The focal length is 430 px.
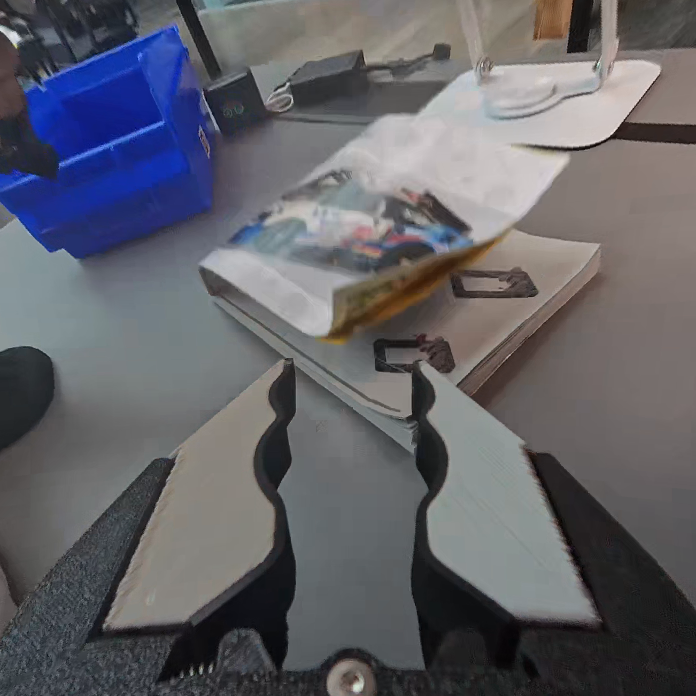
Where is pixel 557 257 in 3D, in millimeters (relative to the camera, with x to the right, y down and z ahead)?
(153, -63, 323)

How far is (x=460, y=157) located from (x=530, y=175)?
2.32 inches

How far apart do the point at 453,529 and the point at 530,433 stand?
0.190 meters

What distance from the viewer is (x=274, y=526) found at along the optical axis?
7.3 centimetres

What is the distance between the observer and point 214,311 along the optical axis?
41.4cm

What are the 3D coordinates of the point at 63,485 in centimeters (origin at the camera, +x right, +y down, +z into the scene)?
(-21.3, 10.5, 31.5)

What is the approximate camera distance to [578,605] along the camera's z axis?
59 mm

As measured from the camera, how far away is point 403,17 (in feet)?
10.949

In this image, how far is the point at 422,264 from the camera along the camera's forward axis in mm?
270

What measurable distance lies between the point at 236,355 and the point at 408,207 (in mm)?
176

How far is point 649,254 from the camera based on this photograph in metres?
0.308

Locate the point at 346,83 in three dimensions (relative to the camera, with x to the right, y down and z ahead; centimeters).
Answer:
(0.0, -37.1, 67.7)

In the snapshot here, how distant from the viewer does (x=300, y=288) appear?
284 millimetres

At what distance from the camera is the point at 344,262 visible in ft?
0.929

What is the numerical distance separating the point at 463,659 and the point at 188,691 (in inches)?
1.37

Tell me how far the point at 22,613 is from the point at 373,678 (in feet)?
0.171

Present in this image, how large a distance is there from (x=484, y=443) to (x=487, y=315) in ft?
0.733

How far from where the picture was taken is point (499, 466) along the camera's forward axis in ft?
0.287
